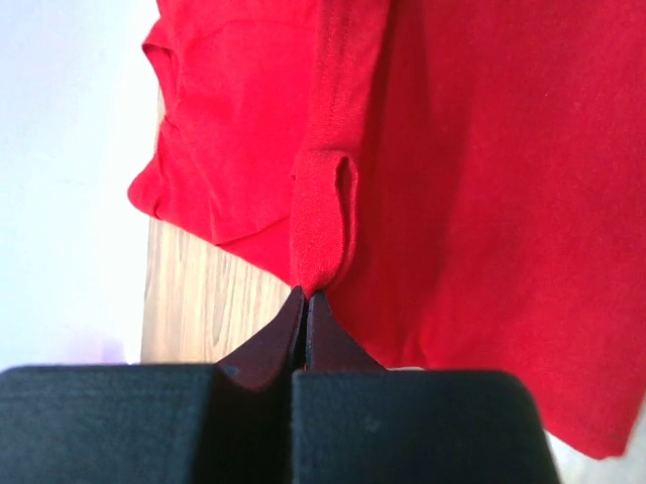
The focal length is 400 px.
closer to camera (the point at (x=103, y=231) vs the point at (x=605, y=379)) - The point at (x=605, y=379).
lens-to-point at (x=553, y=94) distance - 16.3 cm.
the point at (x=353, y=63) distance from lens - 16.9 cm.
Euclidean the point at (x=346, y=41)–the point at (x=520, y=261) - 12.2 cm.
